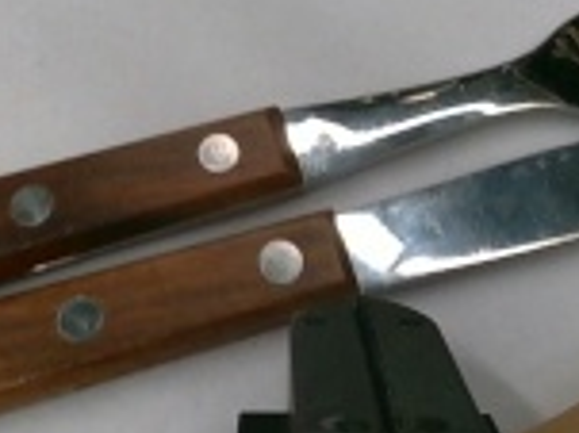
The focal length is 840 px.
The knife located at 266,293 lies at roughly 110 millimeters from the camera.
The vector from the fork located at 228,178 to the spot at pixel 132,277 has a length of 19 millimeters.
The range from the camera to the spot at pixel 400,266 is 116 millimeters.
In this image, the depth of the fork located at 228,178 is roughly 116 millimeters.
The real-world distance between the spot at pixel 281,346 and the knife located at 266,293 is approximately 10 millimeters.
